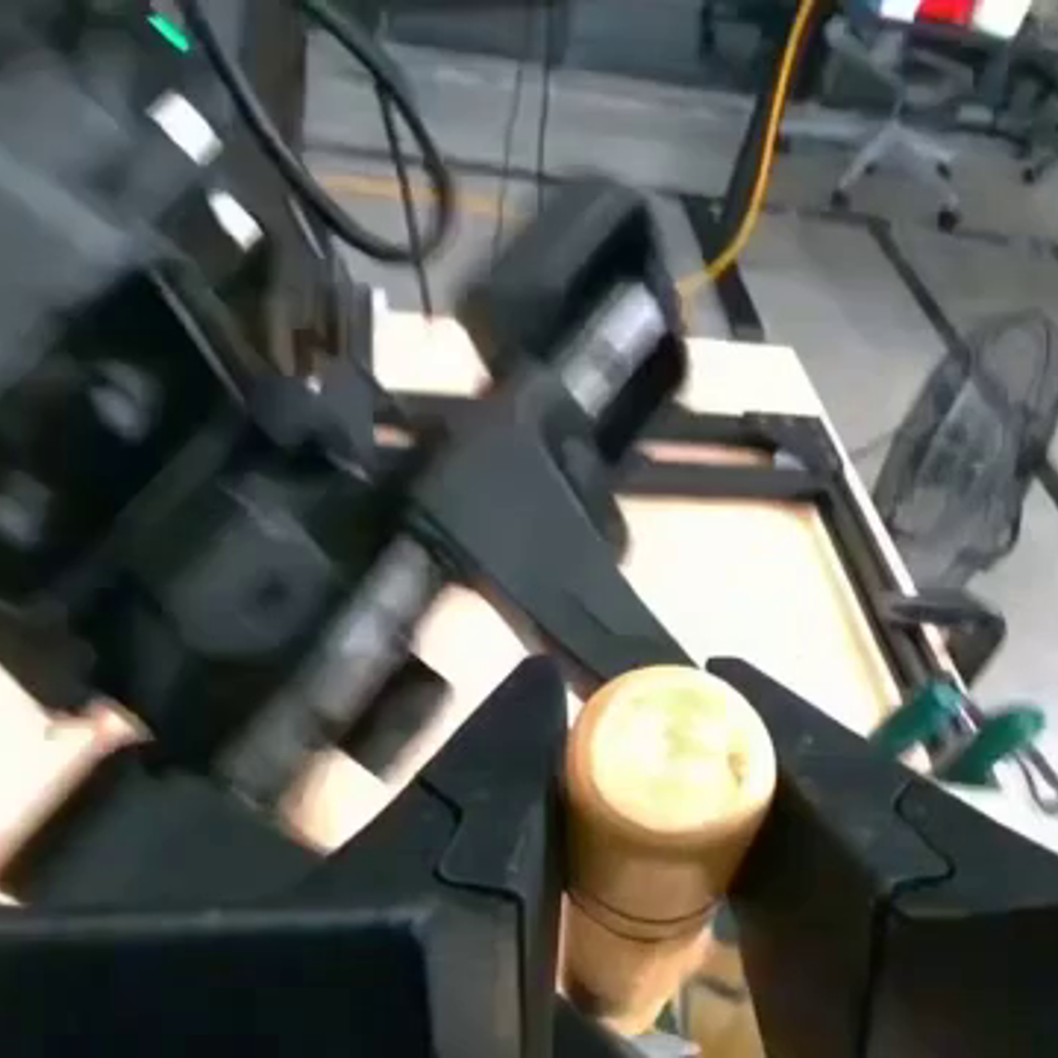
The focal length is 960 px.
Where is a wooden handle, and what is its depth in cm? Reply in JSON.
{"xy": [671, 768], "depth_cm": 7.9}
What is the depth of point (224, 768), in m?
0.14
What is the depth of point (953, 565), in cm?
176.0
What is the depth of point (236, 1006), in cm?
3.5
